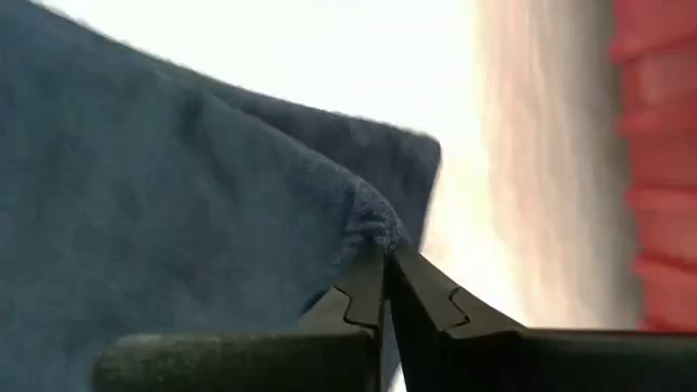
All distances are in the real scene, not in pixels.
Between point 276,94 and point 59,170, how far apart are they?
87mm

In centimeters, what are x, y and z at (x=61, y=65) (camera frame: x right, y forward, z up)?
(-10.6, 12.9, 4.8)

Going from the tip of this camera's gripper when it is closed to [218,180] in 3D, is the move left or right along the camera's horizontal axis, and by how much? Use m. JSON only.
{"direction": "left", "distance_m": 0.062}

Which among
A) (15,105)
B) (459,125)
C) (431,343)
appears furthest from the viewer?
(459,125)

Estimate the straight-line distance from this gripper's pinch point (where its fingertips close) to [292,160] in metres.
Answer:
0.054

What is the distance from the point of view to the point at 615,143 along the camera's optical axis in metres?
0.196

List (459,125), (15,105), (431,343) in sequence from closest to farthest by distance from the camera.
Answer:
(431,343)
(15,105)
(459,125)

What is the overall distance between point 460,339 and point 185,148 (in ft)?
0.398

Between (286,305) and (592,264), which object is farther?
(592,264)

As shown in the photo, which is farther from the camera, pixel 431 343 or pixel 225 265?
pixel 225 265

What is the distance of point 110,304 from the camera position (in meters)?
0.132

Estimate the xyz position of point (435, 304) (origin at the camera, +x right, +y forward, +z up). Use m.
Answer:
(0.017, 0.069, -0.021)

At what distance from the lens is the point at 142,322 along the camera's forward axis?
135mm

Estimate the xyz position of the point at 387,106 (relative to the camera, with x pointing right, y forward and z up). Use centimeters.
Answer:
(1.9, 17.1, 4.4)

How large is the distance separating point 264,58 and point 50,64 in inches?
3.07

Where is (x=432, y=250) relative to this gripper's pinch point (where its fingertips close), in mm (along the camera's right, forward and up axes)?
(32, 68, -8)

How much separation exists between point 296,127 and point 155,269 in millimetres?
78

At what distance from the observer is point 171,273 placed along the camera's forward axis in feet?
0.447

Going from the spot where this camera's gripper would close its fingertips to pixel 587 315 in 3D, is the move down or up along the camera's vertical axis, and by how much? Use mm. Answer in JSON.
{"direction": "down", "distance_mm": 49}

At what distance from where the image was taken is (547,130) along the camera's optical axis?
0.635 feet

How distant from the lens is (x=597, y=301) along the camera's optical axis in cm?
20.0

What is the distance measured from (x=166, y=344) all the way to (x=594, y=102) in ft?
0.775

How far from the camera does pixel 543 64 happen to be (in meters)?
0.193

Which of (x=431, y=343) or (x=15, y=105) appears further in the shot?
(x=15, y=105)

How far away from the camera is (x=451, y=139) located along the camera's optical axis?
0.180 m

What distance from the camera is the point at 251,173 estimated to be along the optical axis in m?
0.138

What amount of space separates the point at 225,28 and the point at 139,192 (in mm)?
78
